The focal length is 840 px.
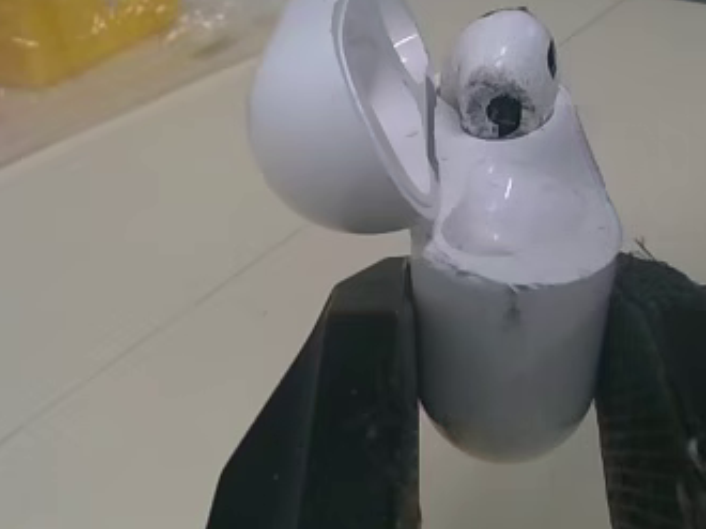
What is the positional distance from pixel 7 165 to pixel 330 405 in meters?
0.40

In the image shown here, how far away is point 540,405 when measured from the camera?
0.270ft

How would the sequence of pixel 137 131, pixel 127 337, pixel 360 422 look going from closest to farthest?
pixel 360 422 < pixel 127 337 < pixel 137 131

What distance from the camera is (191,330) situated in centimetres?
30.6

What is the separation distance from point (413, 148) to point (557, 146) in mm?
14

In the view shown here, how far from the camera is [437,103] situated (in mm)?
84

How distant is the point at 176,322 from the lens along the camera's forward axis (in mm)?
310

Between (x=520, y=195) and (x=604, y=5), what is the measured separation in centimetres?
59.2

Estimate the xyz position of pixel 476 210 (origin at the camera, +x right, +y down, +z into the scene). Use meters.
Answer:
(0.011, -0.005, 0.075)

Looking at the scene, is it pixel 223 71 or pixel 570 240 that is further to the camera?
pixel 223 71

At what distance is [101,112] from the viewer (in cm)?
47.0

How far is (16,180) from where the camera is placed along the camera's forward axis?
0.41 m

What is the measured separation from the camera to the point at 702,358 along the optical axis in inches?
2.65

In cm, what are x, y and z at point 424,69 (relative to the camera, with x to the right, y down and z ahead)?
(0.8, -2.1, 8.7)

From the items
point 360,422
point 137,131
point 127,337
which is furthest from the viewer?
point 137,131

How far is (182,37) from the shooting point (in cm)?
53.9

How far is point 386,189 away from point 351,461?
0.03 metres

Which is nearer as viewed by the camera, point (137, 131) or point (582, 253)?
point (582, 253)

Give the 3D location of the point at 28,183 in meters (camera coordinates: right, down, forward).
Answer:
(-0.151, -0.039, 0.408)

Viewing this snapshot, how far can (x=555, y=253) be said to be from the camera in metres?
0.07

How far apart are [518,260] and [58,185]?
0.37 metres

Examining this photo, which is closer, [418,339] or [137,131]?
[418,339]
